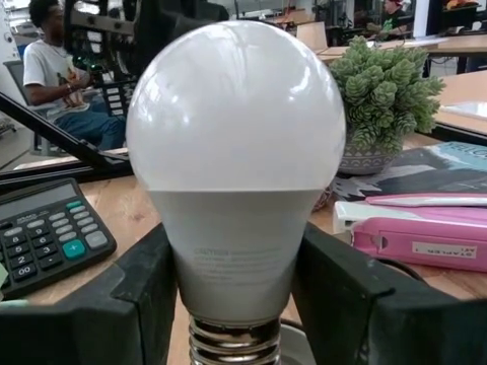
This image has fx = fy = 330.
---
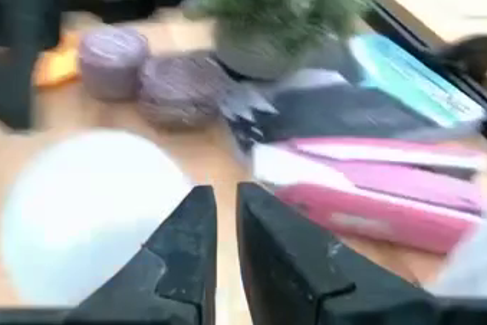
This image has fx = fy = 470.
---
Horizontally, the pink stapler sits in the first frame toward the right.
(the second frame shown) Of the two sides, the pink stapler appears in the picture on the right.
